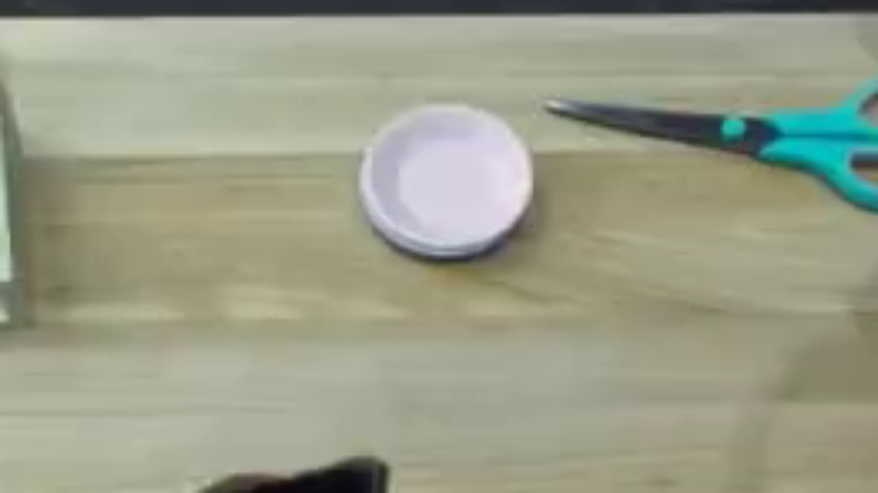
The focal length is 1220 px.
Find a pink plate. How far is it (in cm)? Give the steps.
Pixel: (447, 169)
Endpoints: (360, 181), (531, 181)
Size in the image = 531 - 360 = 171 px
Real size ≈ 8.0 cm
Depth = focal length × real size / size in the image = 1220 × 8.0 / 171 = 57.1 cm
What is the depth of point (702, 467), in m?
0.529
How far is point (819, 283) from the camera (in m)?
0.570
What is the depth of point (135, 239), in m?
0.577
